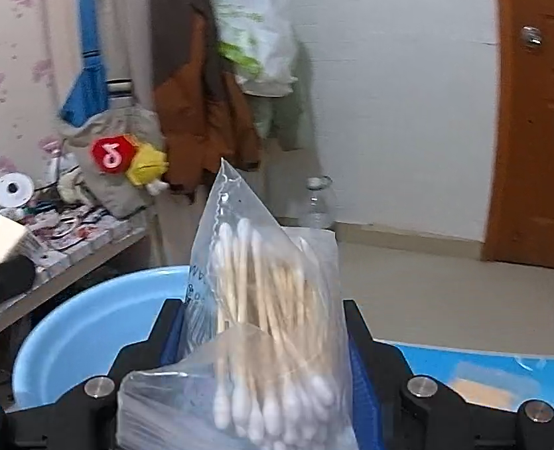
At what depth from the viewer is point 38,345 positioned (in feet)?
1.023

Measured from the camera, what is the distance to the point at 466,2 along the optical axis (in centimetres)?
117.1

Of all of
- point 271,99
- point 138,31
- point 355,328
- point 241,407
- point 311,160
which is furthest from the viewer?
point 311,160

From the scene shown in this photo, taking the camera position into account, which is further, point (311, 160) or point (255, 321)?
point (311, 160)

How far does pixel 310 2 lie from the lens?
141.7cm

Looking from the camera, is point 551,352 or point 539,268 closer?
point 551,352

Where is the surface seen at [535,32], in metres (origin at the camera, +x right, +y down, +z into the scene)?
(0.915, -0.654, 1.095)

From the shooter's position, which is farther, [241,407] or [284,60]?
[284,60]

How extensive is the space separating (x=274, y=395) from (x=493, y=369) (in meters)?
0.362

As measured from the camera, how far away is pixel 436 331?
1.219 meters

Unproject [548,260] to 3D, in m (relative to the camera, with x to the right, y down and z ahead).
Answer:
(1.114, 0.159, 1.397)

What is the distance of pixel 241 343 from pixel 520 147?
153.7 cm

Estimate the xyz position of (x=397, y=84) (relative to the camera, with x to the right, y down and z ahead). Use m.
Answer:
(0.458, -0.523, 1.424)

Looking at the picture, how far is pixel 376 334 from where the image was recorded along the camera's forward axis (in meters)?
1.243

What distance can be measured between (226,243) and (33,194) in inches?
49.46

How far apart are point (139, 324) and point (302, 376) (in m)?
0.362

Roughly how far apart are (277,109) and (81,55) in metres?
0.680

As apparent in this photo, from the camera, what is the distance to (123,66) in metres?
1.001

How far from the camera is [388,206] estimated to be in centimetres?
165.6

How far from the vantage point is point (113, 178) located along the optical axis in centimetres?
104.3

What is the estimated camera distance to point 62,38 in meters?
1.122

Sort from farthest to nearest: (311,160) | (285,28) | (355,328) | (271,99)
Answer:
(311,160) → (271,99) → (285,28) → (355,328)
